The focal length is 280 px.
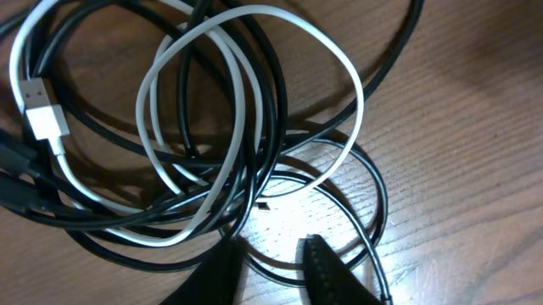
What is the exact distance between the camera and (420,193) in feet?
0.514

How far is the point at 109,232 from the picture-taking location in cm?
14.0

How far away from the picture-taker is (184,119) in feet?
0.434

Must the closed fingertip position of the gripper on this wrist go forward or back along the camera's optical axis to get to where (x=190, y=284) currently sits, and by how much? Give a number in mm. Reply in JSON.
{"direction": "back", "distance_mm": 33}

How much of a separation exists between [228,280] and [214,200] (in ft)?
0.153

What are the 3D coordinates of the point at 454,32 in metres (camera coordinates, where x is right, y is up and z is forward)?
(0.089, 0.060, 0.135)

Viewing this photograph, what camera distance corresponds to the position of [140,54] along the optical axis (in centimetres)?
13.1

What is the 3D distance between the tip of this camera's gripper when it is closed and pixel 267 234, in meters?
0.065

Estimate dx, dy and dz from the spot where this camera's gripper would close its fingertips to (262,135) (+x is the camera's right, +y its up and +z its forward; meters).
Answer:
(-0.004, 0.042, 0.036)

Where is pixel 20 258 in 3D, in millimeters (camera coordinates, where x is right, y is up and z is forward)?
(-145, -61, 157)

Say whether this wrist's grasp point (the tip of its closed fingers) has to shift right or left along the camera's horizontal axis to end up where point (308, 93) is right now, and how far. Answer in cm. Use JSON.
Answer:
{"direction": "right", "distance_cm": 1.9}

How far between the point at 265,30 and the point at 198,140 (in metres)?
0.063

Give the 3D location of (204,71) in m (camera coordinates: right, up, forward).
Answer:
(-0.034, 0.040, 0.135)

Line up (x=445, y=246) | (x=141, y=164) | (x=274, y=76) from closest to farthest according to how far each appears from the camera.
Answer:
(x=274, y=76), (x=141, y=164), (x=445, y=246)

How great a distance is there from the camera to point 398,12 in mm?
131

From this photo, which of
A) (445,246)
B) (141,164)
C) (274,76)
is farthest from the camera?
(445,246)

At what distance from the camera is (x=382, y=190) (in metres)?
0.152

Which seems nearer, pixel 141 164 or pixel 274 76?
pixel 274 76

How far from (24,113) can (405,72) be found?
0.601ft

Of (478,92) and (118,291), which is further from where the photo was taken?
(118,291)

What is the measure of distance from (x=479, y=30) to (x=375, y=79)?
0.058m

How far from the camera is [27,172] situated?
0.123 metres

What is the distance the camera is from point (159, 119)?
140mm

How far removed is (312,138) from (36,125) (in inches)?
4.94

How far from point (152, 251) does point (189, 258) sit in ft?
0.072

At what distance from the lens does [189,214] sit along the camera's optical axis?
0.140m

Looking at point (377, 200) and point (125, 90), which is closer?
point (125, 90)
